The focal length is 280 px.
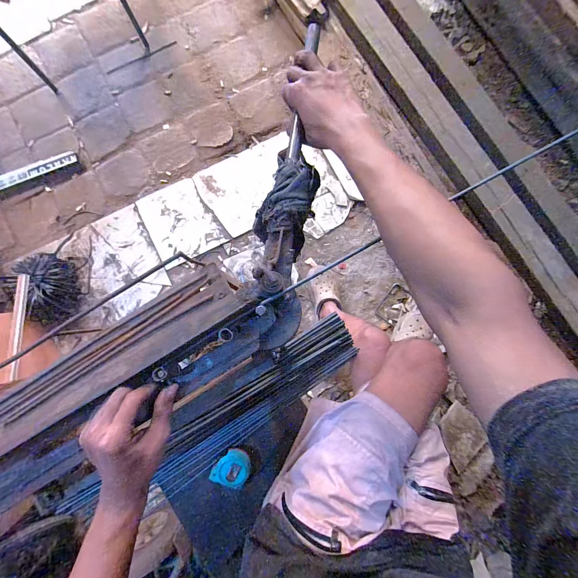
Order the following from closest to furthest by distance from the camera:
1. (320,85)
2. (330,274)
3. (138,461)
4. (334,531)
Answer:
(138,461) → (320,85) → (334,531) → (330,274)

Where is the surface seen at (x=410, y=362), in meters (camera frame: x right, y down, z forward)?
(0.201, 0.122, 0.461)

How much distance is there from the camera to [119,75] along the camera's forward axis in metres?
1.175

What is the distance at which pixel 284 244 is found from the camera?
1.150ft

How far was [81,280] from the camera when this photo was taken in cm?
110.3

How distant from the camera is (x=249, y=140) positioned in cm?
116.6

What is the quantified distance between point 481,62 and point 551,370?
1.537m

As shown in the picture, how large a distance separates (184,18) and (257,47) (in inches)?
12.45

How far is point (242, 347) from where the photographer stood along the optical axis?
0.333 metres

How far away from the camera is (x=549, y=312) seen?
1.117m

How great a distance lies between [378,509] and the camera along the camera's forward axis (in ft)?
1.392

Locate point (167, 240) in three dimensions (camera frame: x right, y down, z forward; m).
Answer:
(-0.489, -0.197, 1.124)

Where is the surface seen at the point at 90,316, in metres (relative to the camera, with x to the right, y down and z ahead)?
(-0.766, 0.104, 1.079)

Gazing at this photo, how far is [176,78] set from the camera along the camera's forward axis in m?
1.162

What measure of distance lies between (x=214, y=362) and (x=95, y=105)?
1.382 metres

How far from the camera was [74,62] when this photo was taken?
1.184 meters

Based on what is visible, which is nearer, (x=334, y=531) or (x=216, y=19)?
(x=334, y=531)

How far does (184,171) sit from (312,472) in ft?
3.776

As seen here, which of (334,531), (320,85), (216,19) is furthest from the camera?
(216,19)

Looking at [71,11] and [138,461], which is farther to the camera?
[71,11]

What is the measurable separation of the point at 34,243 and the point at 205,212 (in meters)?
0.715

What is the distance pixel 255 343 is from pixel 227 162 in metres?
1.041

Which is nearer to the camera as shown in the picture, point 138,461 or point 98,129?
point 138,461
